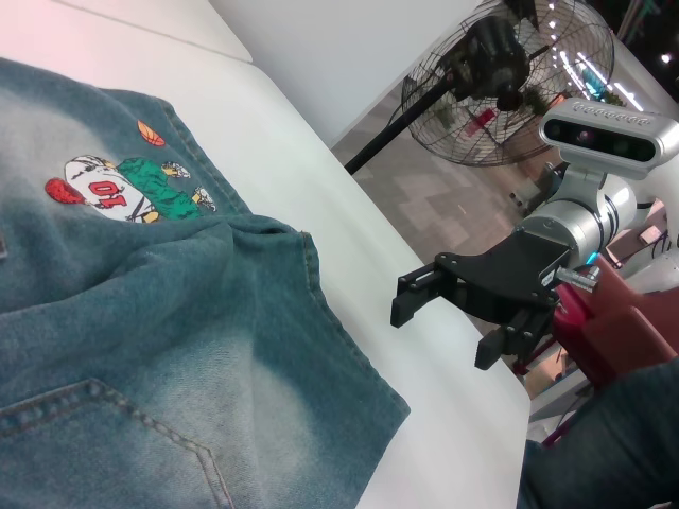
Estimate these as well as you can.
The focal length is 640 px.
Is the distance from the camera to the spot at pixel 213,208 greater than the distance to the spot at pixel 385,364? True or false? False.
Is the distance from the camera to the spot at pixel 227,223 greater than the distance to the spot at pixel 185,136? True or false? False.
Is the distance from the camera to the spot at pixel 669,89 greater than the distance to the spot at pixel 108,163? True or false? True.
